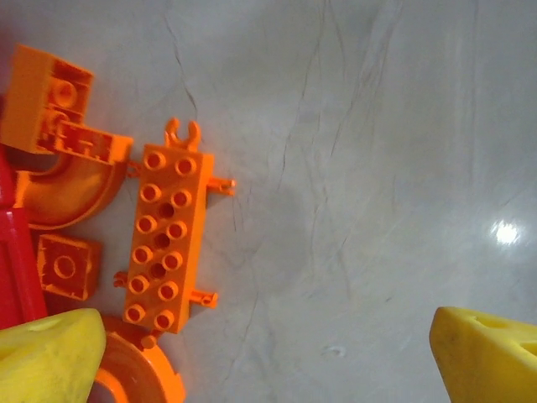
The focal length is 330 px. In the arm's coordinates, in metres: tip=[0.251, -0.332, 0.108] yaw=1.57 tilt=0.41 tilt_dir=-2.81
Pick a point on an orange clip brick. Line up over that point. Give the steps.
Orange clip brick: at (68, 260)
Where the gripper would land: (287, 256)
Error right in the picture ≈ -0.121 m
Error up in the picture ≈ -0.003 m
Picture right, in the arm's axes = (cos(yaw), sin(yaw)) = (cos(1.57), sin(1.57)) = (0.001, 1.000)
Picture up, in the arm's axes = (-sin(yaw), cos(yaw)) = (-1.000, 0.001)
Move = error right * picture right + error up * picture up = -0.121 * (0.001, 1.000) + (-0.003) * (-1.000, 0.001) = (0.003, -0.121) m
Goal = tip + move = (0.251, -0.332) + (0.003, -0.121) = (0.254, -0.453) m
Distance to move = sqrt(0.003^2 + (-0.121)^2) = 0.121 m
Lined up before moving (within 0.02 m)? 0.121 >= 0.02, so no
